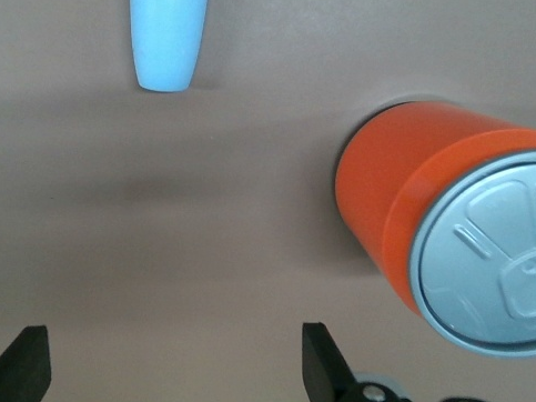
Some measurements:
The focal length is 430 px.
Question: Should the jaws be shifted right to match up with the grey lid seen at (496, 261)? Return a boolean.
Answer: true

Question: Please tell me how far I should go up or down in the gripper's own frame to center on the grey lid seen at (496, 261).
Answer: down by 21 mm

